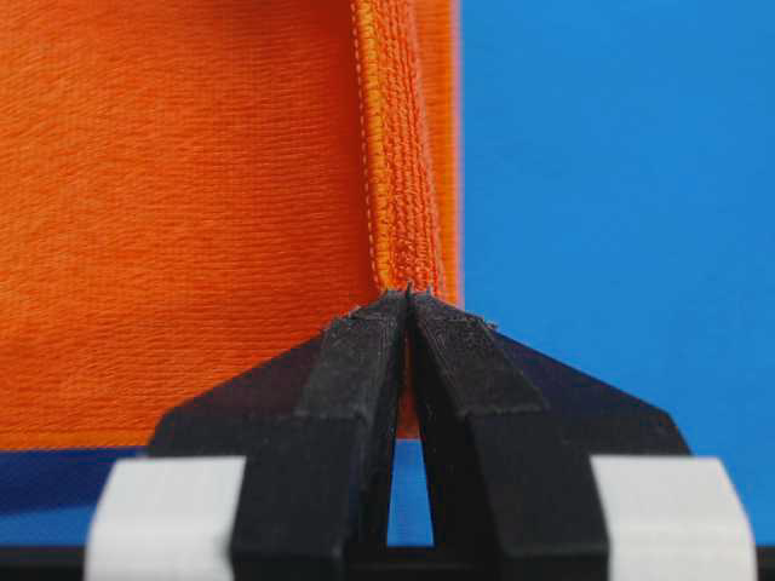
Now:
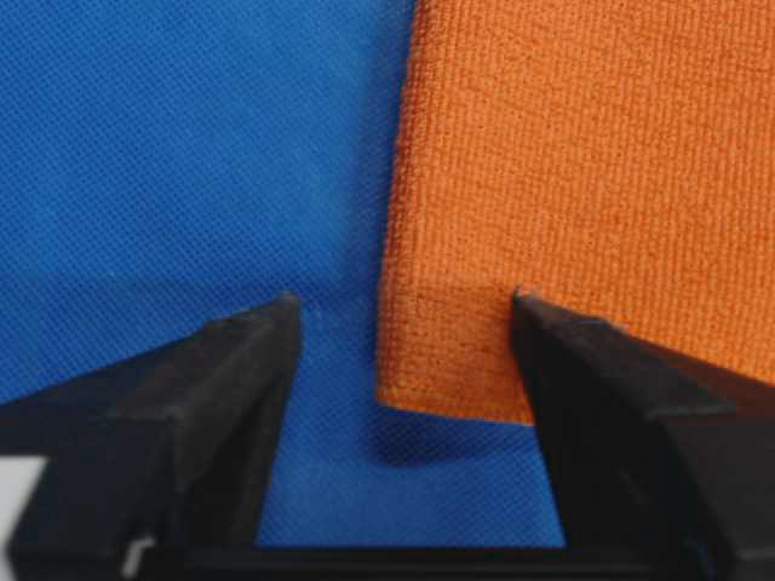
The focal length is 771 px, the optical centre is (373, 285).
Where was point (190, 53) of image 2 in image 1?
out of view
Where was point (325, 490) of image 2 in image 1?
out of view
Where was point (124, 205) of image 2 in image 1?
out of view
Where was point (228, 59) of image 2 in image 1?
out of view
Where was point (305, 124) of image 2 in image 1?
out of view
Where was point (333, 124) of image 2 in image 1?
out of view
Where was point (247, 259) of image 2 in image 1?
out of view
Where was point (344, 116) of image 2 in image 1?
out of view
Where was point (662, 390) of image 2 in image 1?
on the gripper
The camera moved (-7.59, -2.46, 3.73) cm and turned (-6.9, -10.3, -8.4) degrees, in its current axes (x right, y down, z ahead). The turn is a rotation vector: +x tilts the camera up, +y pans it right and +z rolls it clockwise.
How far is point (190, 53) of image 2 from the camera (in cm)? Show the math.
Same point in image 1: out of view, so can't triangulate
Depth ~ 17.3 cm
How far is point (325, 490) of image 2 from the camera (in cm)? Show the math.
Same point in image 1: out of view, so can't triangulate
Depth ~ 16.8 cm
